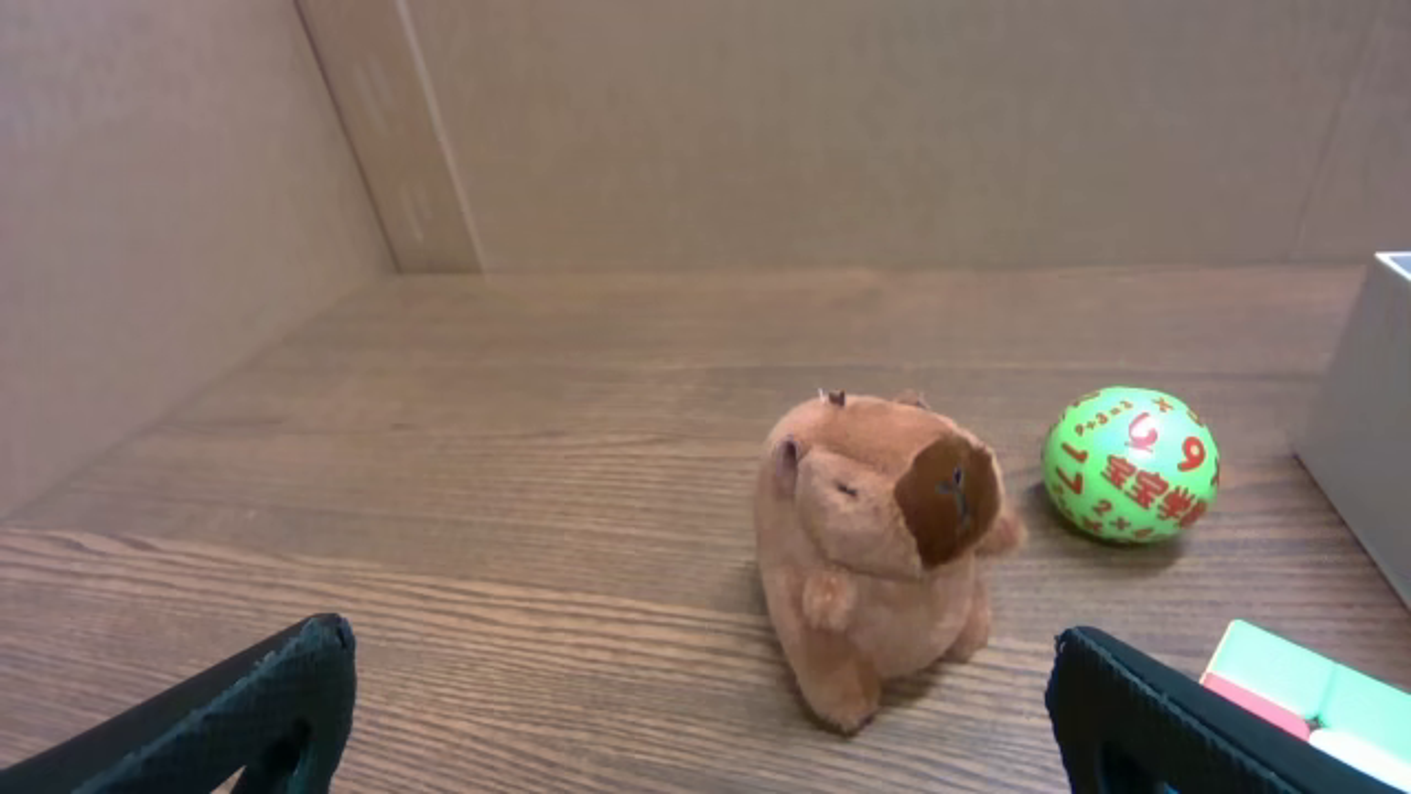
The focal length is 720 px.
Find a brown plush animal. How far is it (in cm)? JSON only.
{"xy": [885, 510], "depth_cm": 21.0}
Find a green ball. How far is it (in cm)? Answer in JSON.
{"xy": [1129, 448], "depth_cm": 27.8}
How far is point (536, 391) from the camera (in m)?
0.489
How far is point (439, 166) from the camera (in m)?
0.646
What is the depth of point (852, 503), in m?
0.215
